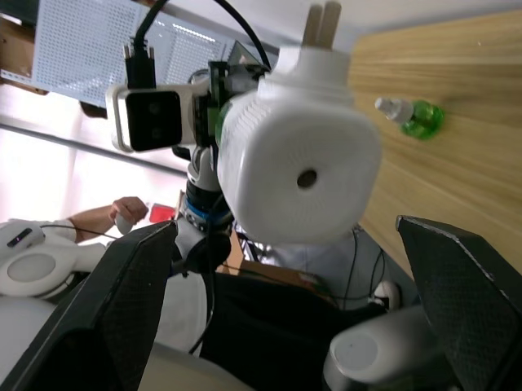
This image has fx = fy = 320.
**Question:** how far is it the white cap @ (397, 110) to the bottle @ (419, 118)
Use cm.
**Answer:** approx 3.1 centimetres

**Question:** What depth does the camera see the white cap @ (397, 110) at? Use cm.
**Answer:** Roughly 37.3 centimetres.

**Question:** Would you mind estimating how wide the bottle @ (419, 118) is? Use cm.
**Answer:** That'd be about 3.7 centimetres.

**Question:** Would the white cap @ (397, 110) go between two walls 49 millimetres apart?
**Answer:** yep

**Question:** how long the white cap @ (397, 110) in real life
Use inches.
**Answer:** Roughly 1.8 inches at its longest.

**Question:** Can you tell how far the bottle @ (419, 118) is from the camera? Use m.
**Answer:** 0.379 metres.

